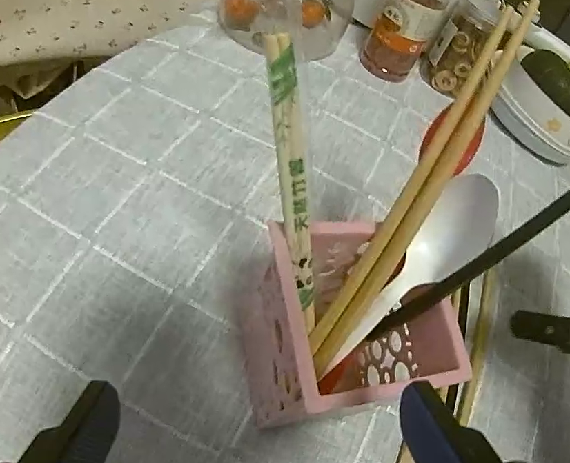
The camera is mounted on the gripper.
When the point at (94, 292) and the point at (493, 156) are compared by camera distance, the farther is the point at (493, 156).
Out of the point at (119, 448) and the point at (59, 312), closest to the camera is the point at (119, 448).
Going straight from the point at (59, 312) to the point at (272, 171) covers 179 mm.
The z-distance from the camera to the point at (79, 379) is 201 mm.
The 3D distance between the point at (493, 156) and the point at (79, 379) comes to 430 mm.
